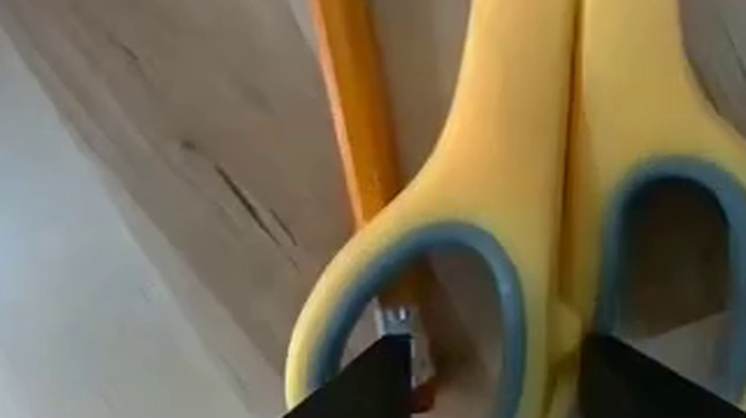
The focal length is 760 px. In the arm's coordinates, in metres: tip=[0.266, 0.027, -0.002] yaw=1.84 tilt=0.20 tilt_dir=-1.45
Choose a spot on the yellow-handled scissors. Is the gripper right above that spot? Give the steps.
Yellow-handled scissors: pixel (558, 261)
Spot straight below the gripper: (511, 375)
Error right in the picture: about 0.006 m
Error up in the picture: about 0.017 m
Picture right, in the arm's axes = (cos(yaw), sin(yaw)) = (cos(1.84), sin(1.84)) = (-0.266, 0.964)
Picture up, in the arm's axes = (-sin(yaw), cos(yaw)) = (-0.964, -0.266)
Move = error right * picture right + error up * picture up = 0.006 * (-0.266, 0.964) + 0.017 * (-0.964, -0.266) = (-0.018, 0.001) m
Target = tip + move = (0.266, 0.027) + (-0.018, 0.001) = (0.248, 0.028) m
Distance to move = sqrt((-0.018)^2 + 0.001^2) = 0.018 m
Lined up (within 0.02 m)? 0.018 < 0.02, so yes
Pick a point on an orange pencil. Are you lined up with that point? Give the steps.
Orange pencil: pixel (349, 63)
Spot straight below the gripper: (511, 375)
Error right in the picture: about -0.025 m
Error up in the picture: about 0.043 m
Picture right, in the arm's axes = (cos(yaw), sin(yaw)) = (cos(1.84), sin(1.84)) = (-0.266, 0.964)
Picture up, in the arm's axes = (-sin(yaw), cos(yaw)) = (-0.964, -0.266)
Move = error right * picture right + error up * picture up = -0.025 * (-0.266, 0.964) + 0.043 * (-0.964, -0.266) = (-0.035, -0.036) m
Target = tip + move = (0.266, 0.027) + (-0.035, -0.036) = (0.231, -0.009) m
Distance to move = sqrt((-0.035)^2 + (-0.036)^2) = 0.050 m
Lined up (within 0.02 m)? 0.050 >= 0.02, so no
